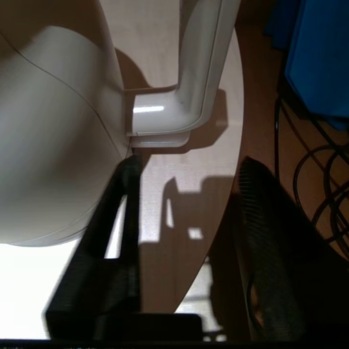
Input: Does the camera see the point at column 314, row 101 from a shorter distance than the point at column 11, row 291?
Output: no
Input: need distance the point at column 166, row 226 to the point at column 314, row 101
In cm, please.
Output: 38.6 cm
Input: Out of the point at column 173, row 75 and the point at column 145, row 106, which is closer in?
Output: the point at column 145, row 106
Input: What's the depth to the point at column 4, row 272 in cm?
Output: 21.0 cm
Input: So how far away from us is the point at column 166, row 226 in this picture in cm?
Output: 22.0 cm
Input: What depth would a depth sensor at the camera report for the point at column 54, row 259 in cm?
Output: 21.2 cm
